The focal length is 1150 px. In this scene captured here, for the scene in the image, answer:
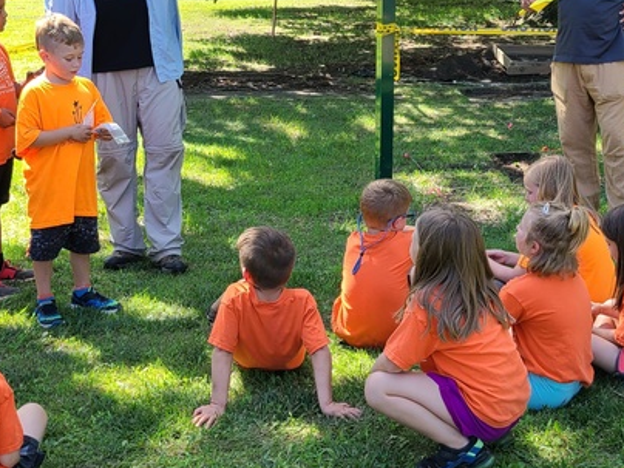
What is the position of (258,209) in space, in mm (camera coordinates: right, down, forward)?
(-329, -158, 7196)

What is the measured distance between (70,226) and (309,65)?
761 cm

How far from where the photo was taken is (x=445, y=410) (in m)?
3.91

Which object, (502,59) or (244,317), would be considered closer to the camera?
(244,317)

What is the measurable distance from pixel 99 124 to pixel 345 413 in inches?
71.8

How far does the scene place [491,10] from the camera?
692 inches

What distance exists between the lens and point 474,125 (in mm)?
9507

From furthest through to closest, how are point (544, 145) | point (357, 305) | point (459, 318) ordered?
point (544, 145) > point (357, 305) > point (459, 318)

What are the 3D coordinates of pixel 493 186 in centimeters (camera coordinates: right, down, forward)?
(121, -32, 758)

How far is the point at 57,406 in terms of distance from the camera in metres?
4.50

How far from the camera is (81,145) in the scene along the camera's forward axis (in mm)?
5345

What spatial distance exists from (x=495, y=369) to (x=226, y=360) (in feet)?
3.43

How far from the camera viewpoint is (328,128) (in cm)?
937

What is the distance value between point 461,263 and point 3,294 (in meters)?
2.72

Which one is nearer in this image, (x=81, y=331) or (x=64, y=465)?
(x=64, y=465)

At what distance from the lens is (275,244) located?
435 cm

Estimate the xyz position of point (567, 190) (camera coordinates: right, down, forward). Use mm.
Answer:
(1054, -178, 4665)

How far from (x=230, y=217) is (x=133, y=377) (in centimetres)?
240

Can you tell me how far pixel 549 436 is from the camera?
4223mm

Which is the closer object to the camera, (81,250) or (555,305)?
(555,305)

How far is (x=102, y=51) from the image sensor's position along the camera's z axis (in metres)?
5.77

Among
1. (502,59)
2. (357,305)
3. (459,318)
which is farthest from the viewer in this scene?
(502,59)

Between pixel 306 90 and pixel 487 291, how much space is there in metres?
7.35
